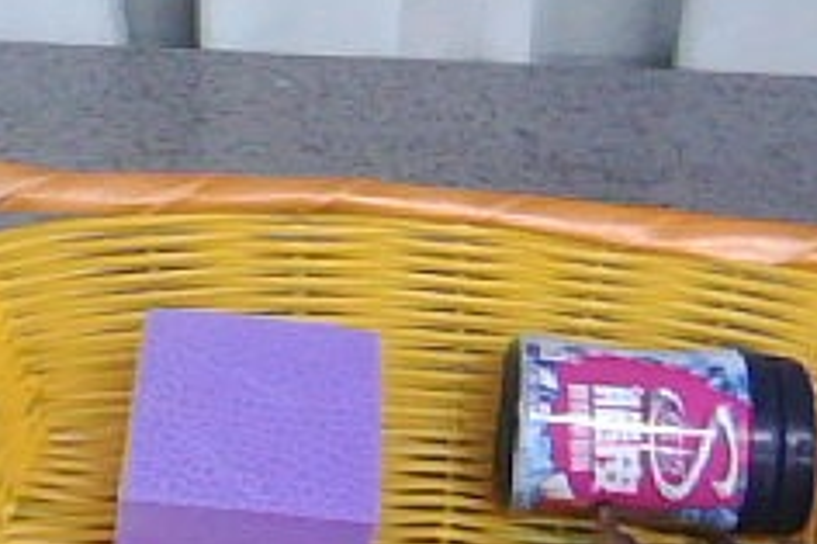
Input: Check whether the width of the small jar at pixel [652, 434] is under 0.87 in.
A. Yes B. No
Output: B
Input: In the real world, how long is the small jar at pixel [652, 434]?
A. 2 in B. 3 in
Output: B
